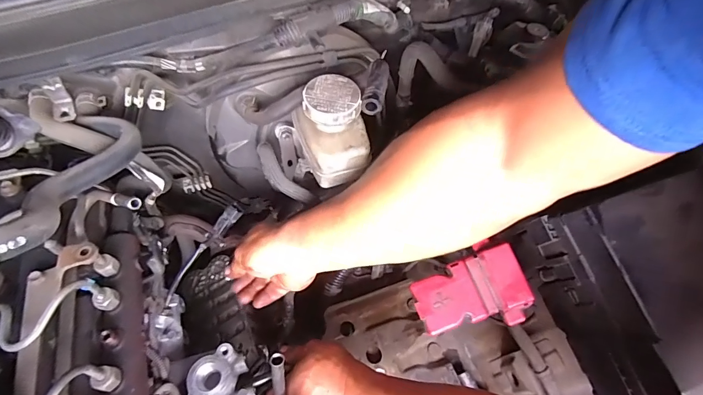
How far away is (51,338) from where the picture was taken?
311 millimetres

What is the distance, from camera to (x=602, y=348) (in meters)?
0.34

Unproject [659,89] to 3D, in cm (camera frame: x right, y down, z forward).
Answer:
(14.1, -5.0, 17.2)

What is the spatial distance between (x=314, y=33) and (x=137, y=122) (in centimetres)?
30.9

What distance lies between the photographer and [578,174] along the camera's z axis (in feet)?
0.77

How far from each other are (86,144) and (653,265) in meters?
0.56

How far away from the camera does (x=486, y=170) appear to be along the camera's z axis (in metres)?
0.26

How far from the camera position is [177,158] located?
1.922 ft

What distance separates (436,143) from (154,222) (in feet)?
1.26

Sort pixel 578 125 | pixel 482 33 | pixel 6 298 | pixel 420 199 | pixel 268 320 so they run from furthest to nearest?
pixel 268 320
pixel 482 33
pixel 6 298
pixel 420 199
pixel 578 125

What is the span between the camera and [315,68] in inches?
16.63

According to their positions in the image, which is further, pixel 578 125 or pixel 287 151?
pixel 287 151

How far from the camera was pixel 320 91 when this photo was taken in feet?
1.17

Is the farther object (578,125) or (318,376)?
(318,376)

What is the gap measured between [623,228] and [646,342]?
3.59 inches

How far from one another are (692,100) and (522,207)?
11.5 cm

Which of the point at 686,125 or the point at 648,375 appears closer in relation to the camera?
the point at 686,125

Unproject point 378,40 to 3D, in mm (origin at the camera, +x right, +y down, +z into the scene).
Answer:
(39, -223, 533)

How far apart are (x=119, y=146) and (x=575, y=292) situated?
1.546 ft

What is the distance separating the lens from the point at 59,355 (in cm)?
30.5

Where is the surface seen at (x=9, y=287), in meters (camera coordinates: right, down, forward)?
(-0.303, 0.080, 0.332)

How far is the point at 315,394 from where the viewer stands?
0.40 metres

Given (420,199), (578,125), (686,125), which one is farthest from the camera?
(420,199)
